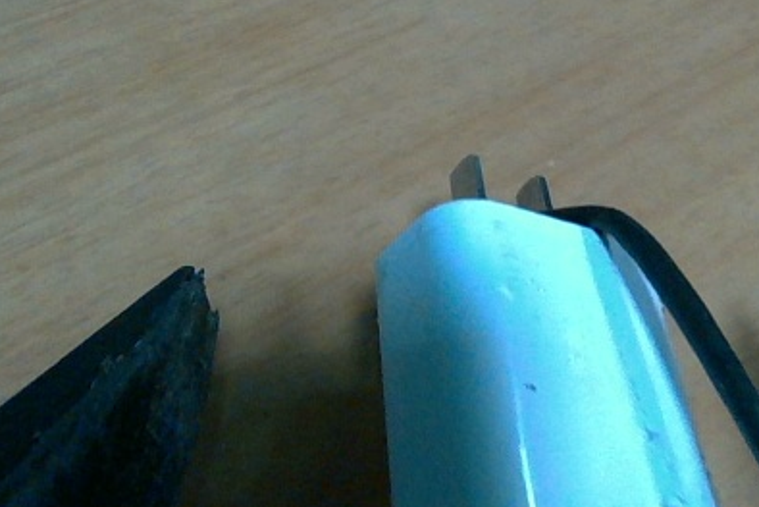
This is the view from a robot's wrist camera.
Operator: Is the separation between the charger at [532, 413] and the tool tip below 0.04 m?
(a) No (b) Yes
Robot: (b)
